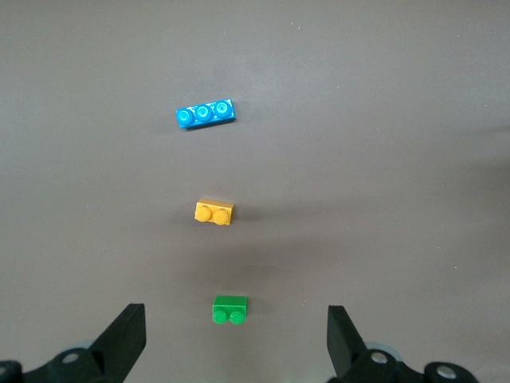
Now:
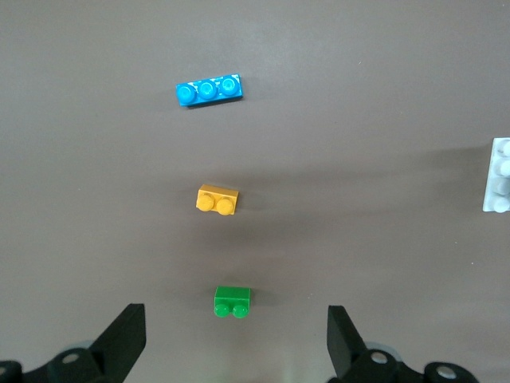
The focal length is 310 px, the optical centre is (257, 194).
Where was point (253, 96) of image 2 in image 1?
[244, 118]
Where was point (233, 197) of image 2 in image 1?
[229, 208]
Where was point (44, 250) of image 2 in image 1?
[54, 263]
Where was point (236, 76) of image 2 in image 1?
[228, 101]
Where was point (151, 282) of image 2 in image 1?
[153, 292]
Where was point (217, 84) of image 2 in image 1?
[212, 108]
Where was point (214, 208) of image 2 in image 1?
[211, 219]
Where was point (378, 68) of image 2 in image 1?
[354, 91]
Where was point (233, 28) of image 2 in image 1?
[226, 60]
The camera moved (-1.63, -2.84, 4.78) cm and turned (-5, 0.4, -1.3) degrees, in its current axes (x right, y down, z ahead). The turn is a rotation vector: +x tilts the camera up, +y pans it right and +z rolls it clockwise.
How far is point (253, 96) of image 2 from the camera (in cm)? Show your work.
Match in image 1: (244, 118)
Lens distortion: small
Without the rotation = (244, 118) rotated by (5, -0.4, 1.3) degrees = (244, 88)
Disparity in x = 244 - 253 = -9 px, too small to triangulate
Estimated depth ≈ 49.0 cm
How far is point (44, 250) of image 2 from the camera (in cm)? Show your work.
Match in image 1: (54, 263)
Lens distortion: small
Without the rotation = (54, 263) rotated by (5, -0.4, 1.3) degrees = (53, 231)
Disparity in y = 231 - 250 = -19 px
Pixels from centre = 231 - 194 = 37 px
Depth = (focal length · move down - pixels from centre · move ahead) / disparity = (310 · (-2.84) - 37 · 4.78) / (-19) = (-880.4 - 176.86) / (-19) = -1057.26 / (-19) = 55.6 cm
